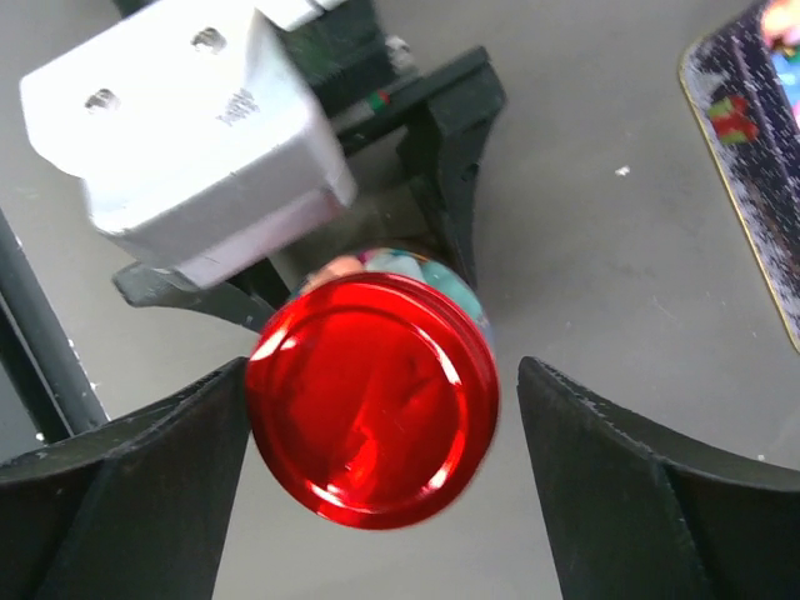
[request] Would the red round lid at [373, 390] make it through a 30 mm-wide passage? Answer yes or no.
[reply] no
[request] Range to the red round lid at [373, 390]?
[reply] About 11.9 cm from the camera.
